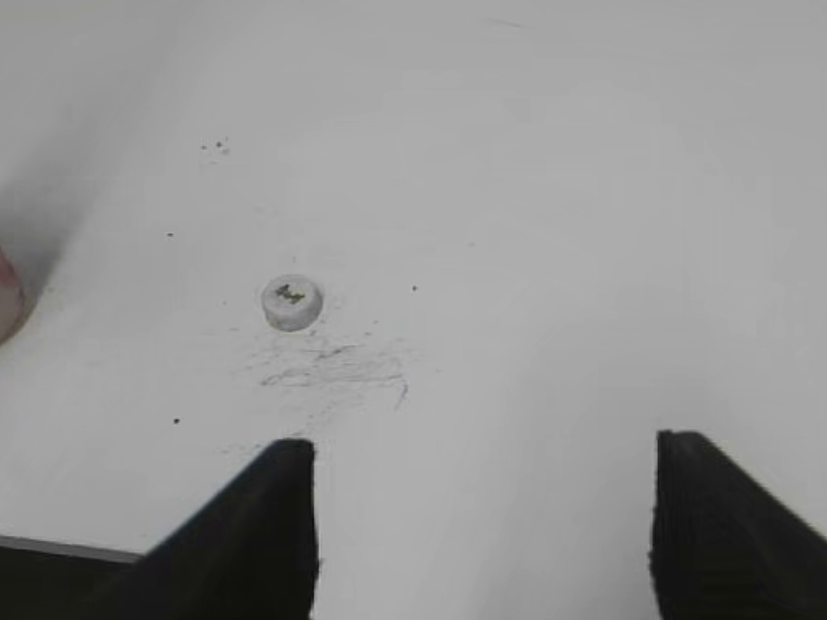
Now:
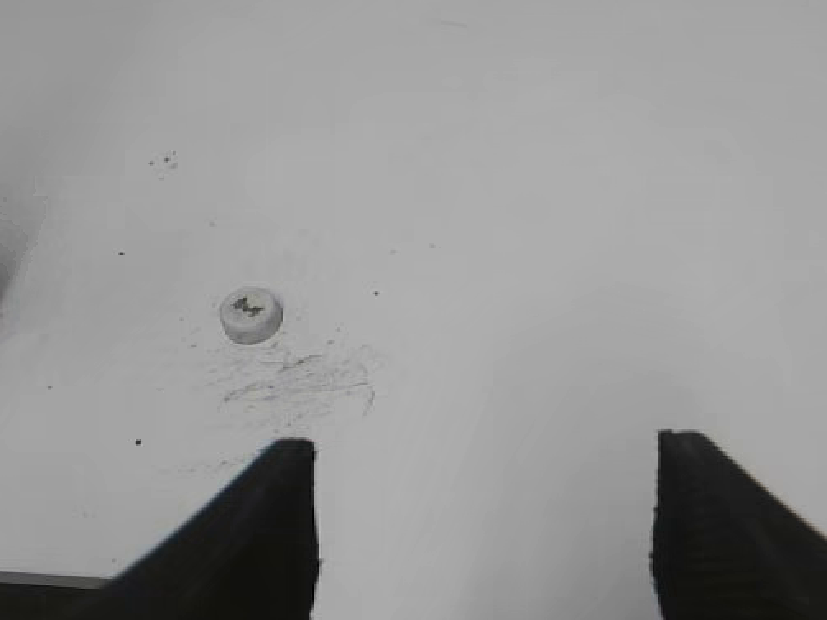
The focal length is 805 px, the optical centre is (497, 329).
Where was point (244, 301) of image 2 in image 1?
[286, 288]
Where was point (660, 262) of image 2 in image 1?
[698, 269]
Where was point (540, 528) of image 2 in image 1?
[566, 529]
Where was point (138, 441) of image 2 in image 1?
[177, 419]
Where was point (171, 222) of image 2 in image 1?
[217, 208]
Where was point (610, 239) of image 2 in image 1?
[649, 243]
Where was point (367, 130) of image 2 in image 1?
[412, 125]
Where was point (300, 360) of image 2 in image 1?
[336, 350]
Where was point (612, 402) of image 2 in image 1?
[644, 406]
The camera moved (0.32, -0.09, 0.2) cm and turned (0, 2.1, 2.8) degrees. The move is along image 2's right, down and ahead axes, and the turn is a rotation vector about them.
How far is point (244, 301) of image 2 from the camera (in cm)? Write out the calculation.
Same point in image 1: (286, 288)
Lens distortion: small
With the camera's turn undone = (286, 288) rotated by (0, -2.1, -2.8) degrees = (252, 299)
Disparity in x = 252 - 244 = 8 px, too small to triangulate
Estimated depth ≈ 42.5 cm
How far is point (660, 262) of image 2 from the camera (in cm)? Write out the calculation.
Same point in image 1: (698, 269)
Lens distortion: small
With the camera's turn undone = (698, 269) rotated by (0, -2.1, -2.8) degrees = (664, 261)
Disparity in x = 664 - 660 = 4 px, too small to triangulate
Estimated depth ≈ 45.8 cm
